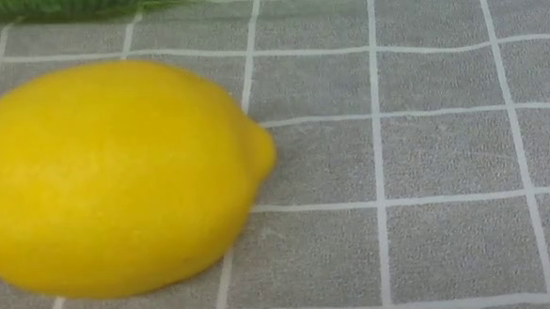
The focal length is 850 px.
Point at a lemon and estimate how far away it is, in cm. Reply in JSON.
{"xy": [102, 174], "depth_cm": 21.6}
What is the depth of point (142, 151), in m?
0.22
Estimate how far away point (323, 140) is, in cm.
29.3
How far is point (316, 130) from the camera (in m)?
0.30
